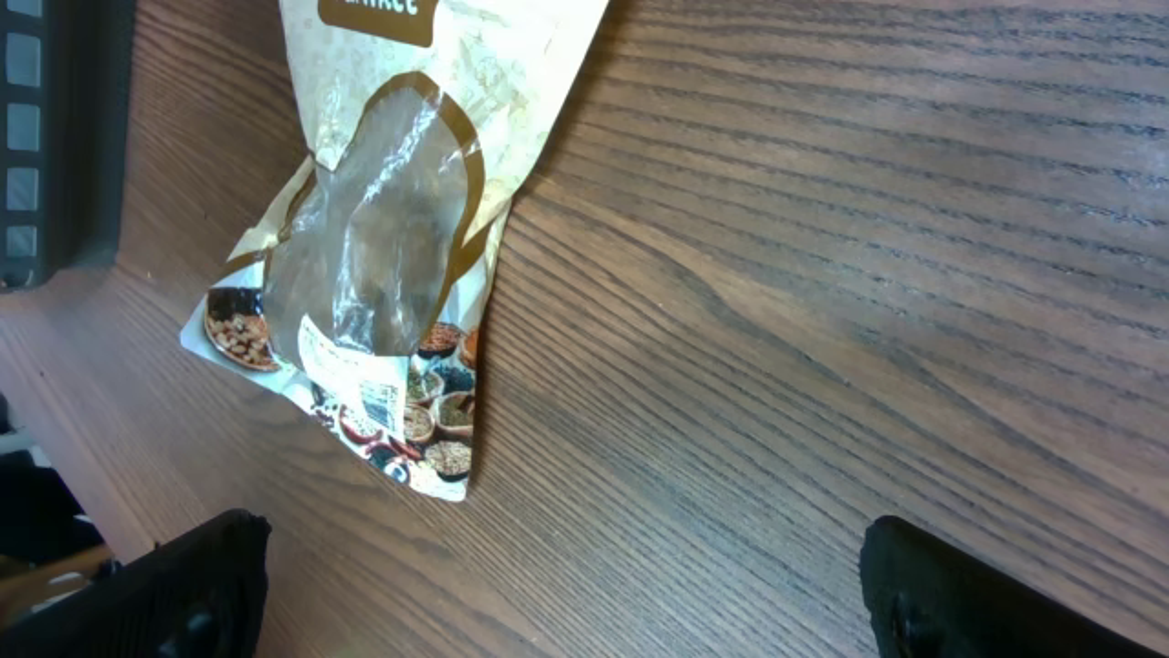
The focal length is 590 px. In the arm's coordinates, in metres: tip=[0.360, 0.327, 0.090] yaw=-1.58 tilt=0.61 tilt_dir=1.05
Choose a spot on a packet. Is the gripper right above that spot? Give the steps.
Packet: pixel (338, 313)
Where the gripper would land: (748, 404)
Offset right in the picture ≈ -0.126 m
Offset up in the picture ≈ 0.023 m
Picture right, in the arm's axes = (cos(yaw), sin(yaw)) = (cos(-1.58), sin(-1.58)) = (-0.009, -1.000)
Picture up, in the arm's axes = (-sin(yaw), cos(yaw)) = (1.000, -0.009)
Move = offset right · picture right + offset up · picture up = -0.126 · (-0.009, -1.000) + 0.023 · (1.000, -0.009) = (0.024, 0.126) m
Goal = tip + move = (0.360, 0.327) + (0.024, 0.126) = (0.384, 0.453) m
Length of the move = √(0.024² + 0.126²) = 0.128 m
Lined up (within 0.02 m)? 0.128 ≥ 0.02, so no
